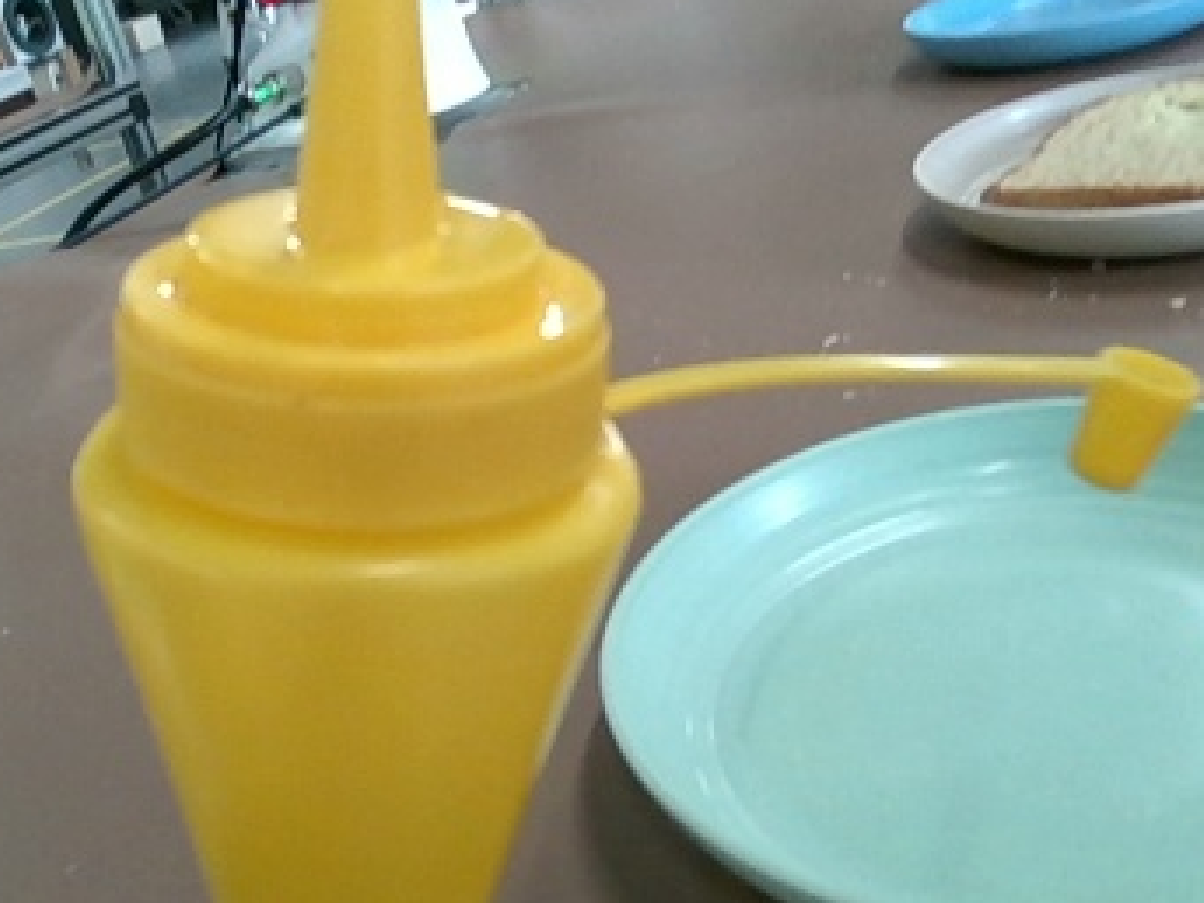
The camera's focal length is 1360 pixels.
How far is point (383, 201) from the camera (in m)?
0.090
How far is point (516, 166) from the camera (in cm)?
89.5
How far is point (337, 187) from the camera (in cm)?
9.0
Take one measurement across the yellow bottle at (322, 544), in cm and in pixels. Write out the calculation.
Actual span ~ 3.9 cm
Edge pixels: (77, 464), (589, 632)
Apparent span = sqrt((589 - 77)**2 + (632 - 464)**2) = 539 px
